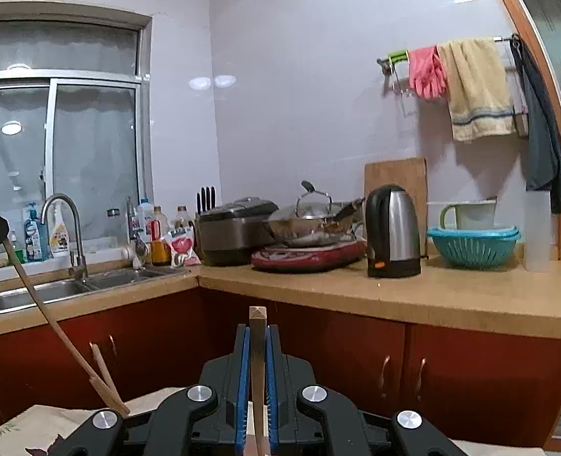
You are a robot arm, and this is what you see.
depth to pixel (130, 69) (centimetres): 155
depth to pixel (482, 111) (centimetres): 74
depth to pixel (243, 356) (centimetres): 10
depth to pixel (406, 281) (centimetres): 68
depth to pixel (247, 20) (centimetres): 153
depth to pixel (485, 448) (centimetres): 30
